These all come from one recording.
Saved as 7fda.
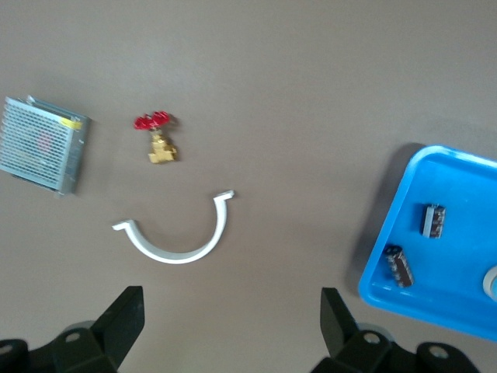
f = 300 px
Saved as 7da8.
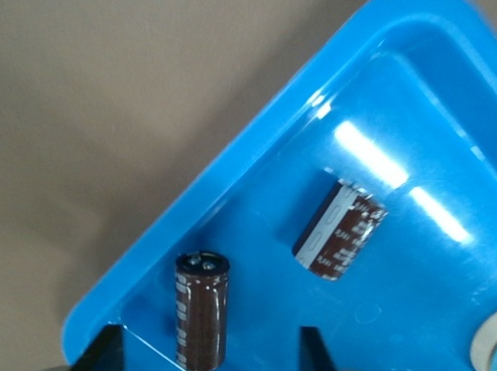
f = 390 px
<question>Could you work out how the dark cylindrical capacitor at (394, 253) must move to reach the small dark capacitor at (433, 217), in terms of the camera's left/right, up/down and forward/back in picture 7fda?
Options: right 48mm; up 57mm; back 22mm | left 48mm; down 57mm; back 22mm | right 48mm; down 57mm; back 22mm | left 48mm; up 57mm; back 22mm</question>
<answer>right 48mm; up 57mm; back 22mm</answer>
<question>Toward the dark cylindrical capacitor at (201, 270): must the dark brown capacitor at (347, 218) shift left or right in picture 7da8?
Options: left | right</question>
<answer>left</answer>
